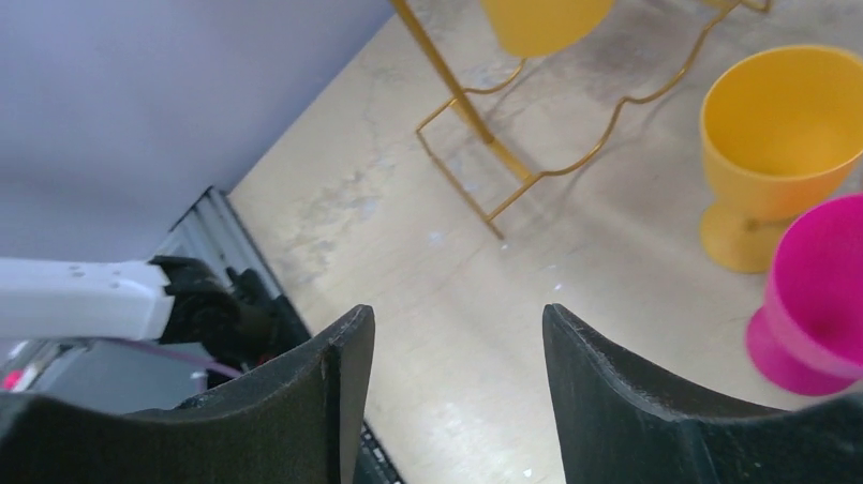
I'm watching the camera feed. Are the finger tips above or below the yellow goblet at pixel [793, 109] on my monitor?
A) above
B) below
B

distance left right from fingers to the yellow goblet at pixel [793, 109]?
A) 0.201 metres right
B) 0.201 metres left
A

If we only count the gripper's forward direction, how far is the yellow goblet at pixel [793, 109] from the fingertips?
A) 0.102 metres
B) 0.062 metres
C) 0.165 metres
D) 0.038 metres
C

